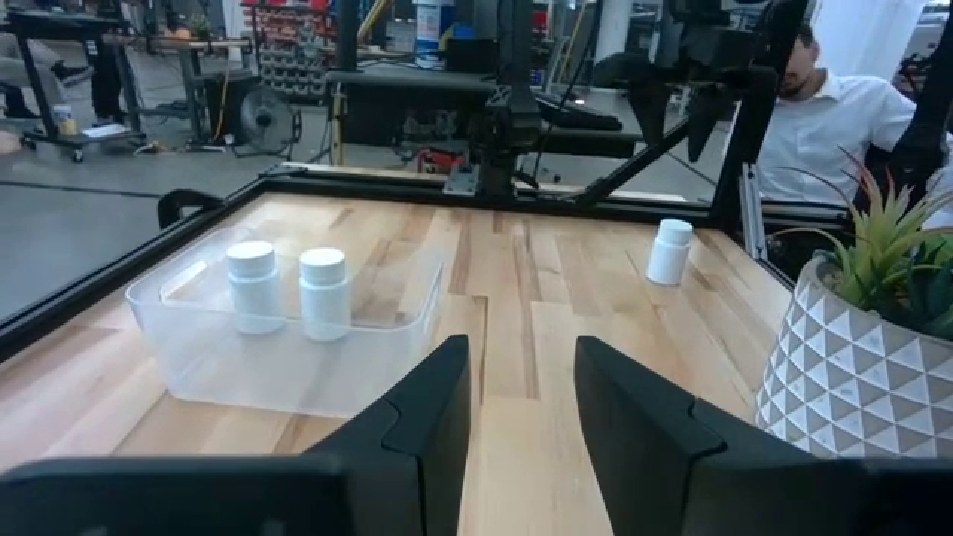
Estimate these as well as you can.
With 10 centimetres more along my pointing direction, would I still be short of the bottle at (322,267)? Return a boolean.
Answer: true
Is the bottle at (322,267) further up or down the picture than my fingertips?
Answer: up
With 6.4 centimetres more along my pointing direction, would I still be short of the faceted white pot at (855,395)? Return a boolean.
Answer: true
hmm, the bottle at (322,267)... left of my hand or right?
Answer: left
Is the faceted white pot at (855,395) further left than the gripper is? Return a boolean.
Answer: false
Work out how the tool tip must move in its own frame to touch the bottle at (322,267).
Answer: left: 12.3 centimetres / down: 5.8 centimetres / forward: 22.5 centimetres
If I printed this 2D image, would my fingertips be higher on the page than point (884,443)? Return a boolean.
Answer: true
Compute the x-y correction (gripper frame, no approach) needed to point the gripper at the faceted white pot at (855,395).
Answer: right: 20.8 centimetres / down: 10.7 centimetres
